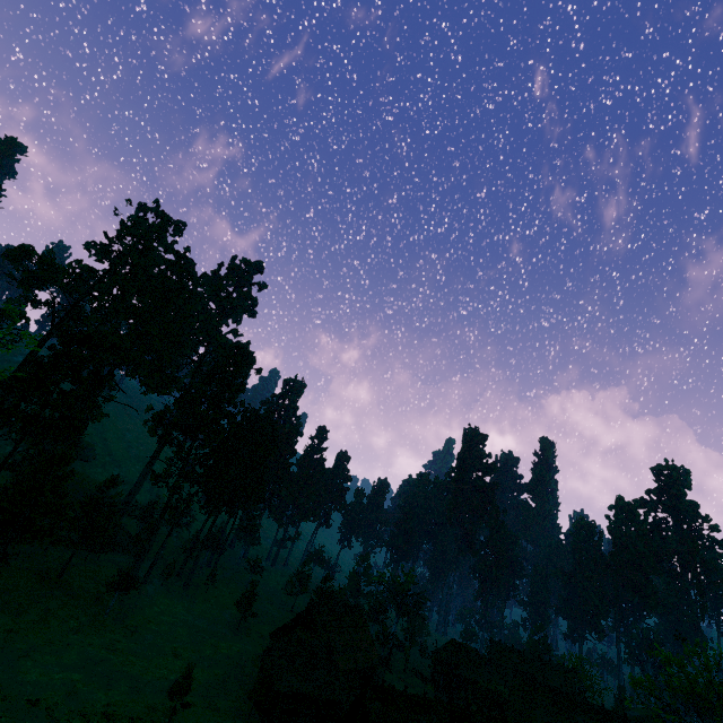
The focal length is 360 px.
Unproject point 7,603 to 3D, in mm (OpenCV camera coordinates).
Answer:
(-32575, 22288, 33250)

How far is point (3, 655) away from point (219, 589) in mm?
37143

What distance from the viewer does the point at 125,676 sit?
30734 mm

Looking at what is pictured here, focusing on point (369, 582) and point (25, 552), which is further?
point (369, 582)

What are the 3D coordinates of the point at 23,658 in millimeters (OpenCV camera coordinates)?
(-26689, 23392, 28516)

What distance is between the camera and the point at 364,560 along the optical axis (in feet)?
253

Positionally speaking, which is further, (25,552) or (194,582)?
(194,582)

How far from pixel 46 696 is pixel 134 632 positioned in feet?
49.6

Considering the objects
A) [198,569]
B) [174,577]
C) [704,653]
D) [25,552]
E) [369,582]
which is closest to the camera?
[704,653]

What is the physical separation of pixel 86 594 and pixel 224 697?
792 inches

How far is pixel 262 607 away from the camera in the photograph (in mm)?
62156

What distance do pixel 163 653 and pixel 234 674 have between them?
7486mm

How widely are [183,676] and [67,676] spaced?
29.1 ft

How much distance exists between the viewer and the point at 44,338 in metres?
52.0

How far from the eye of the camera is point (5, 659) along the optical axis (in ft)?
90.8

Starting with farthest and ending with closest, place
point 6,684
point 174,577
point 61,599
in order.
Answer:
point 174,577 > point 61,599 > point 6,684

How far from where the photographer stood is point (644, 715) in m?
63.1

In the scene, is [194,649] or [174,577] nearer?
[194,649]

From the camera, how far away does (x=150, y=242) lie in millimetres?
63656

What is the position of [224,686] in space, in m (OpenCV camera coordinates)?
(-13.16, 31.14, 34.66)

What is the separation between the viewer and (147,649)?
3622cm

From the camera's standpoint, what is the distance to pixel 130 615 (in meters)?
41.5

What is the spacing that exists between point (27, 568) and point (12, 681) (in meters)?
17.3
